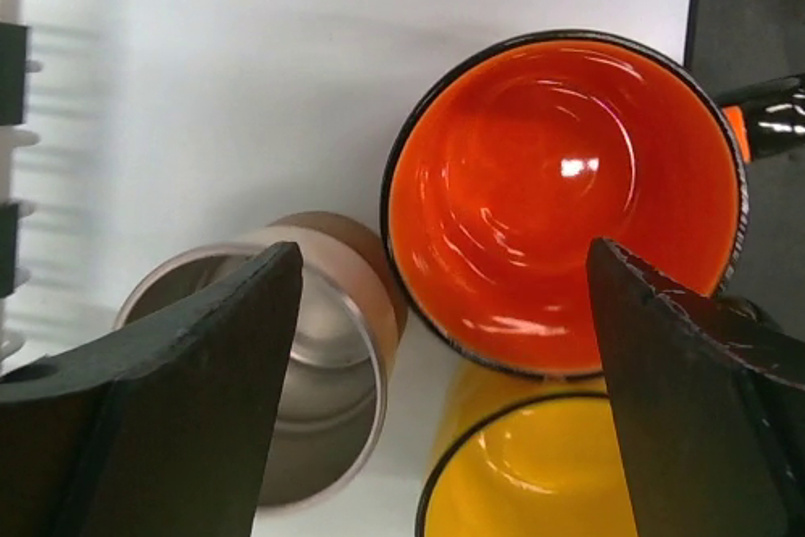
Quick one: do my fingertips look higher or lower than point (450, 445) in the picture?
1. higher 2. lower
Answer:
1
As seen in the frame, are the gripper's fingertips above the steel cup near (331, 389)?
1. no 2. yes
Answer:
2
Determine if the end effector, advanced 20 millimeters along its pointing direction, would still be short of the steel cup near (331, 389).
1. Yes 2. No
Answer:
2
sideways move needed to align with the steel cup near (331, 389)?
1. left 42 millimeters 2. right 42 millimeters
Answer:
1
